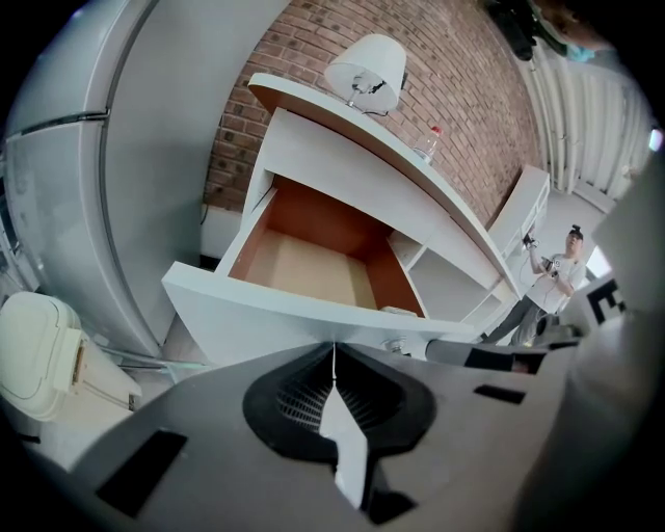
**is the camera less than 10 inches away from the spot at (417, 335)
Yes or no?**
Yes.

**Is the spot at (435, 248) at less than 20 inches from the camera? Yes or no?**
Yes.

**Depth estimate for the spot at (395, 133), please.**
Around 24.1 inches.

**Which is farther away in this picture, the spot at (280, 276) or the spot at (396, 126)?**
The spot at (396, 126).

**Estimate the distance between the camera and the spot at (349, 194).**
Around 8.4 inches.

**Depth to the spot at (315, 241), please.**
Around 14.4 inches.

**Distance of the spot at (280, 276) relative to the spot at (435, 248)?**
Around 12.9 inches.

